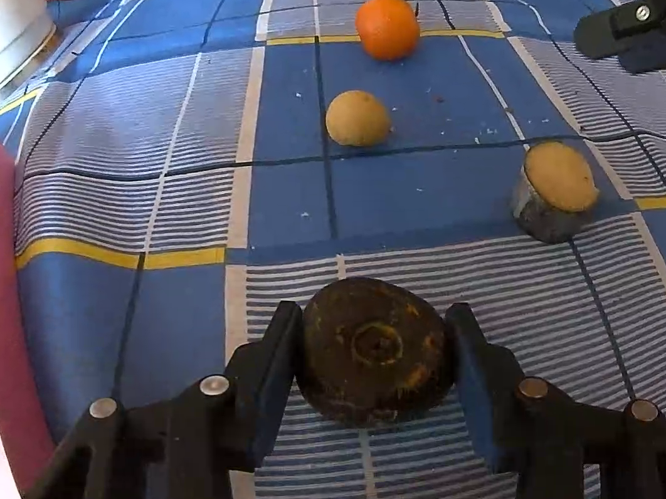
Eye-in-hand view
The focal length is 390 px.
If a finger tracing straight across the picture must touch the cut stub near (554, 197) before the dark round fruit near (376, 359), does it start from the left or right?
Options: left | right
right
Sweeping the dark round fruit near (376, 359) farther from the cut stub: fingers go on which side of the dark round fruit near (376, 359), right or left, in the camera view?
Options: right | left
right
Sweeping a ruler's edge bottom-to-top across the picture, which object does it meet first, the dark round fruit near (376, 359) or the cut stub?
Options: the cut stub | the dark round fruit
the dark round fruit
